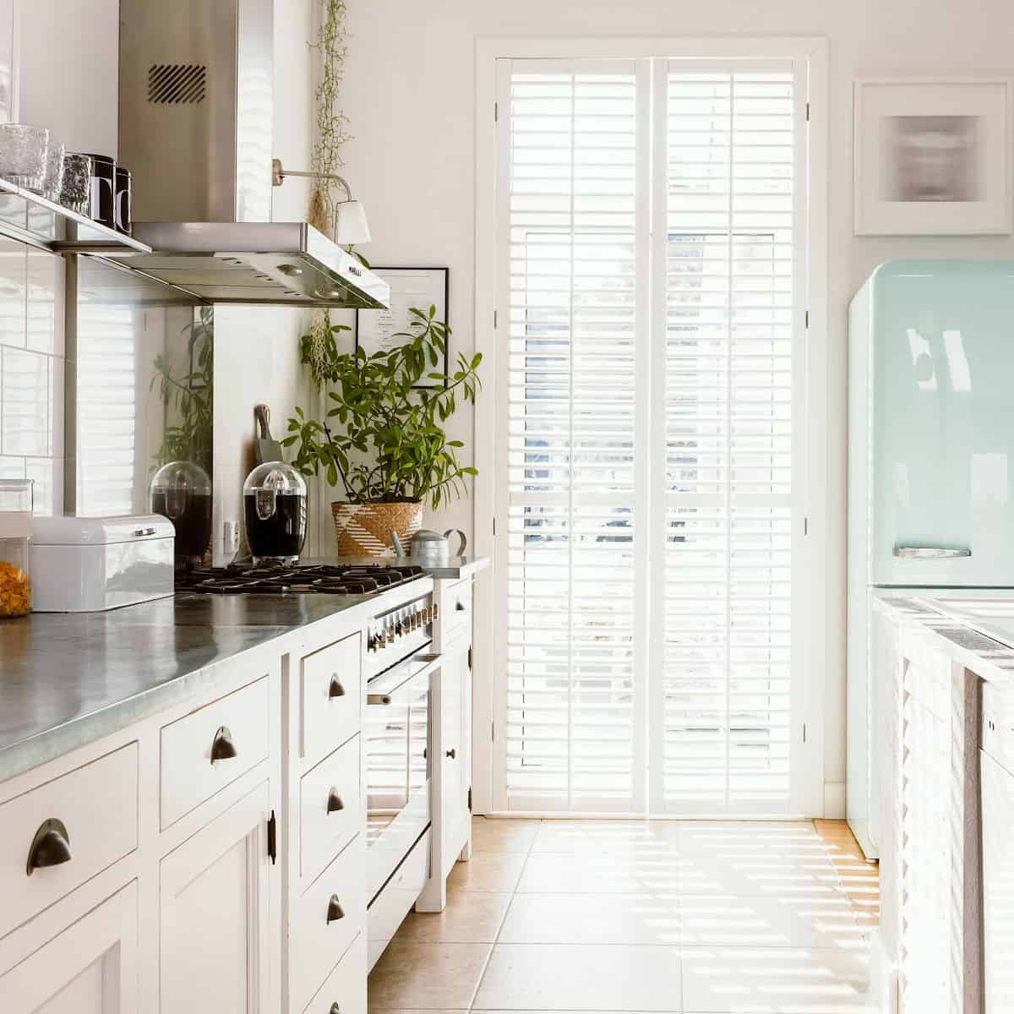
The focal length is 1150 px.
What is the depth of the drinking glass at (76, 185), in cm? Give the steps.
Endpoints: (77, 153), (74, 212)
Physical size ≈ 9.7 cm
Size in pixels = √((77 − 74)² + (212 − 153)²) = 59 px
Depth = focal length × physical size / size in pixels = 1150 × 9.7 / 59 = 189.1 cm
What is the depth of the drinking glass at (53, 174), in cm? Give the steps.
Endpoints: (57, 142), (51, 201)
Physical size ≈ 9.3 cm
Size in pixels = √((57 − 51)² + (201 − 142)²) = 59 px
Depth = focal length × physical size / size in pixels = 1150 × 9.3 / 59 = 181.3 cm
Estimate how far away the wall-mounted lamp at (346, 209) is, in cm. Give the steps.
Endpoints: (274, 159), (367, 243)
Physical size ≈ 36.5 cm
Size in pixels = √((367 − 274)² + (243 − 159)²) = 125 px
Depth = focal length × physical size / size in pixels = 1150 × 36.5 / 125 = 335.8 cm
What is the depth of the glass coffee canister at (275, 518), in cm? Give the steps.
Endpoints: (275, 461), (275, 562)
Physical size ≈ 26.2 cm
Size in pixels = 562 − 461 = 101 px
Depth = focal length × physical size / size in pixels = 1150 × 26.2 / 101 = 298.3 cm
